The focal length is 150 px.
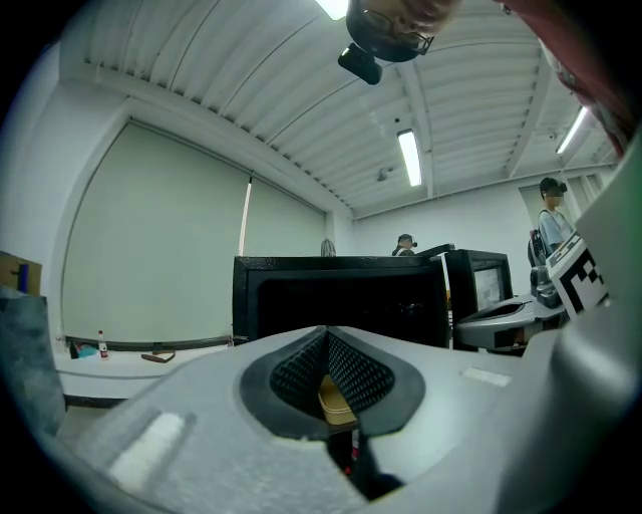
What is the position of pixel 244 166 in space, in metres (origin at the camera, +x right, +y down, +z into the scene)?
(-1.055, -1.199, 1.737)

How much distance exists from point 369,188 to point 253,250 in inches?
96.48

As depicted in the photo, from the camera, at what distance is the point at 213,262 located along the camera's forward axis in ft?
4.49

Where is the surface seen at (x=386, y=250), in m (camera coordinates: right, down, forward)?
(1.409, -0.096, 3.170)

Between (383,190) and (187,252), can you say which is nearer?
(187,252)

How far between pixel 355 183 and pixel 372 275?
9.454 feet

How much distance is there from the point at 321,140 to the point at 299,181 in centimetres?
71.2

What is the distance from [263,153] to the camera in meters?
1.71

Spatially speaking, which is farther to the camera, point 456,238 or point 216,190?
point 456,238

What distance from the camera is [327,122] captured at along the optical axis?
150.5cm

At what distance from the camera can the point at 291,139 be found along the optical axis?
67.66 inches

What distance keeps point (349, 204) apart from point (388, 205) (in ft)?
2.94

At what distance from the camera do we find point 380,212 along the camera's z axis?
327.1cm

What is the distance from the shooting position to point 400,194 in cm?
295.0

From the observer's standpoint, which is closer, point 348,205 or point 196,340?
point 196,340

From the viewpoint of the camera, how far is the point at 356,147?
1.88 m

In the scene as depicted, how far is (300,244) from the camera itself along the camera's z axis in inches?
96.78

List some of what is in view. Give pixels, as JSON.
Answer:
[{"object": "container", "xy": [333, 398]}]
